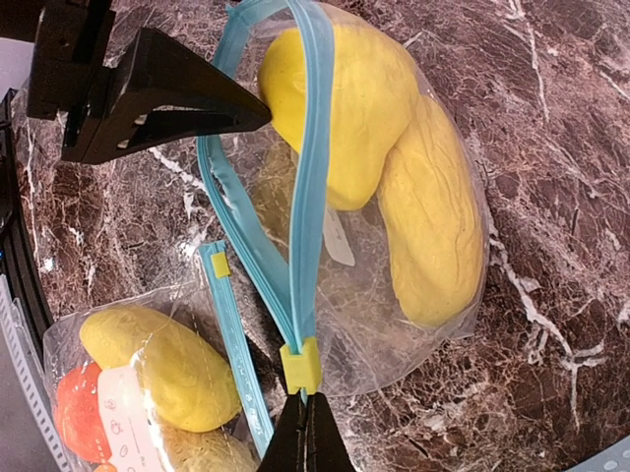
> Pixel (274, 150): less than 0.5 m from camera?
yep
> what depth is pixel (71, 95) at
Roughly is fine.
About 10 cm.
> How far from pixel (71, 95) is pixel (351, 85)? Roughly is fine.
About 11 cm, straight-line.
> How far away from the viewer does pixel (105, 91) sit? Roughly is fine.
Its depth is about 9 cm.
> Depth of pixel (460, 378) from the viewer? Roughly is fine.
17 cm.
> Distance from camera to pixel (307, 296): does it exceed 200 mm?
nope
